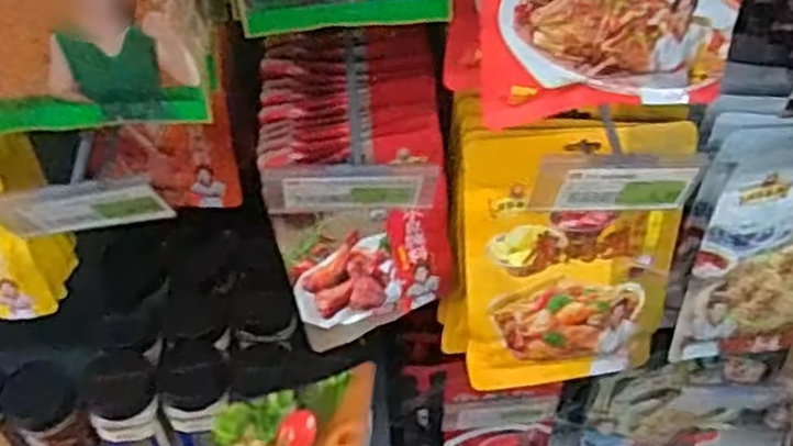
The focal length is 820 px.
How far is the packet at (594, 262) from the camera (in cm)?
60.3
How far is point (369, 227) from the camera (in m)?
0.58
